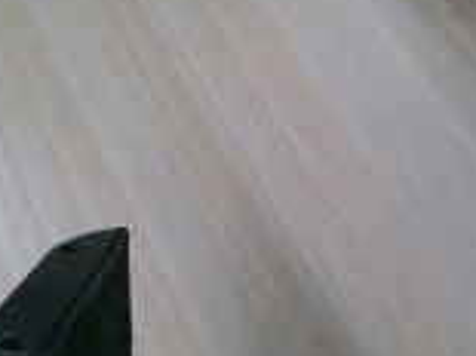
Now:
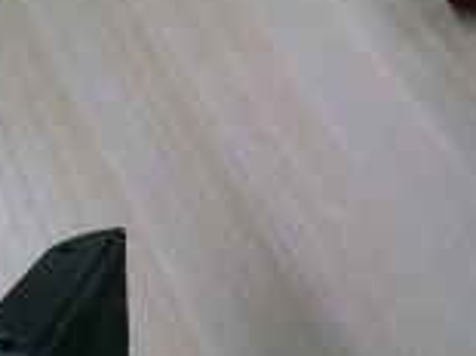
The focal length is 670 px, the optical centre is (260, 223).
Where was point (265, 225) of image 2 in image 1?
[279, 232]
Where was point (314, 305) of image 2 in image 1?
[332, 319]
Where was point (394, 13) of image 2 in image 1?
[417, 1]
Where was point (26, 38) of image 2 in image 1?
[22, 29]
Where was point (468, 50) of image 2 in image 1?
out of view
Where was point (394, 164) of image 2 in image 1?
[418, 165]
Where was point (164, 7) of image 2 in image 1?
out of view
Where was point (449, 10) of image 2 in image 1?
out of view
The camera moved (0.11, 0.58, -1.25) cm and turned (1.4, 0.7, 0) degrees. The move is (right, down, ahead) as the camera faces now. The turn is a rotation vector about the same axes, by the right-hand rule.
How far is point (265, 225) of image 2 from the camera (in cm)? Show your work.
Same point in image 1: (279, 232)
Lens distortion: small
With the camera's turn undone = (279, 232) rotated by (-1.4, -0.7, 0) degrees = (271, 248)
Disparity in y = 248 - 225 = 23 px
Pixels from centre = 248 - 223 = 25 px
Depth = (focal length * move down - pixels from centre * move ahead) / disparity = (670 * 0.58 - 25 * (-1.25)) / 23 = (388.6 - (-31.25)) / 23 = 419.85 / 23 = 18.3 cm
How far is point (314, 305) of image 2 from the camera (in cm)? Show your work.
Same point in image 1: (332, 319)
Lens distortion: small
With the camera's turn undone = (332, 319) rotated by (-1.4, -0.7, 0) degrees = (324, 336)
Disparity in y = 336 - 305 = 31 px
Pixels from centre = 336 - 223 = 113 px
Depth = (focal length * move down - pixels from centre * move ahead) / disparity = (670 * 0.58 - 113 * (-1.25)) / 31 = (388.6 - (-141.25)) / 31 = 529.85 / 31 = 17.1 cm
